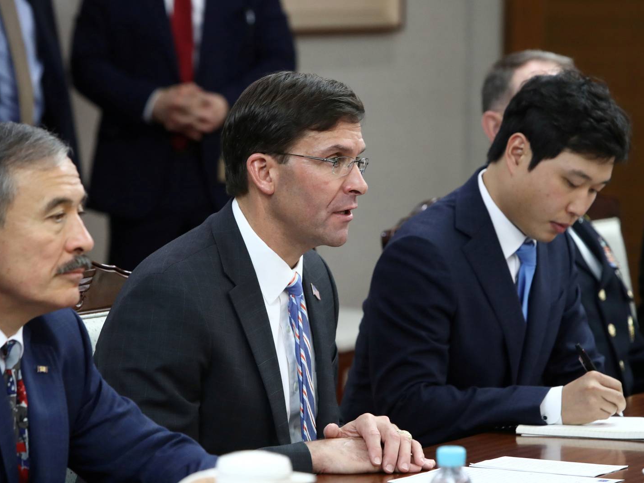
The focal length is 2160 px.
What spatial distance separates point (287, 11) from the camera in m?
10.7

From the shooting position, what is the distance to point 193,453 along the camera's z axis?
394 centimetres

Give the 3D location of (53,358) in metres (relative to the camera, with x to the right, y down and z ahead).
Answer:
(-0.47, 0.20, 3.79)

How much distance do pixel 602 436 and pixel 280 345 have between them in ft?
2.37

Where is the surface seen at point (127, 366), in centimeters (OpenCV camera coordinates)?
(-38, 25, 427)

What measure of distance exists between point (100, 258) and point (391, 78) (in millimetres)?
2773

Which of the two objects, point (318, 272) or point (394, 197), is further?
point (394, 197)

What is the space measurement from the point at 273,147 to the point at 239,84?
147 inches

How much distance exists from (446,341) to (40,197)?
2.02 m

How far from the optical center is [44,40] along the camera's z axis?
7905 millimetres

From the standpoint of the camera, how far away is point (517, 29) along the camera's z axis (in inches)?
473

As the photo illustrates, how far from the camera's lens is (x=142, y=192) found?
27.0ft

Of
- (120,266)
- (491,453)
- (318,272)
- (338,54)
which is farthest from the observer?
(338,54)

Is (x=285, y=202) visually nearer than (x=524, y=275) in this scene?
Yes

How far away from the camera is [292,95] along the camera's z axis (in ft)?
15.3

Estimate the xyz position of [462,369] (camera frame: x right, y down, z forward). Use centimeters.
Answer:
(35, 32, 546)

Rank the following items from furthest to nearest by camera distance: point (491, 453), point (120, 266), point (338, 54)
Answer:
point (338, 54), point (120, 266), point (491, 453)

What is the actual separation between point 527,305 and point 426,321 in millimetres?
522

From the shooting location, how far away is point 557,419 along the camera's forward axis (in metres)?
4.95

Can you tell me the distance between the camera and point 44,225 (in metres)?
3.55

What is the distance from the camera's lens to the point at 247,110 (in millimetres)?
4739

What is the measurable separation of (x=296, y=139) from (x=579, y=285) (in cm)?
225

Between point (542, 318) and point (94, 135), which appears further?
point (94, 135)
